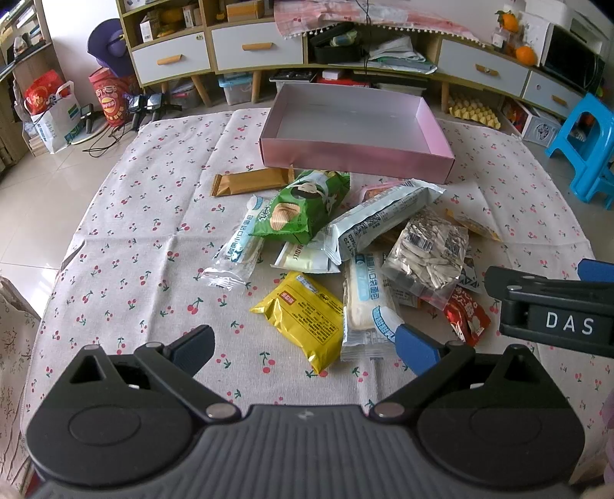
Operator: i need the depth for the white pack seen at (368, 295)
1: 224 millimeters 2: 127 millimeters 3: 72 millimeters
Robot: 1
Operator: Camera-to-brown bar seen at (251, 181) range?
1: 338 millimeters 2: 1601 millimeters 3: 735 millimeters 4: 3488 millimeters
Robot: 1
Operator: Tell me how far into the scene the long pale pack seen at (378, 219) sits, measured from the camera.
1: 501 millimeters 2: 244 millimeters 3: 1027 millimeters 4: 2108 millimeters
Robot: 2
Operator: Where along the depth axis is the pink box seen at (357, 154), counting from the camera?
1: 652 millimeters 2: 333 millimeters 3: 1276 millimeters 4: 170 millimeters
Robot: 2
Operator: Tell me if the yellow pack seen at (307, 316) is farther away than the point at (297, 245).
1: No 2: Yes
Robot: 1
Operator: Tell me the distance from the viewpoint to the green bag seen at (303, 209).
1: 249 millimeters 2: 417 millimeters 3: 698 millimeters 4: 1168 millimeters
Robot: 1
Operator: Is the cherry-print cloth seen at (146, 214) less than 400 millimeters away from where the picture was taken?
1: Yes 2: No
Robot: 1
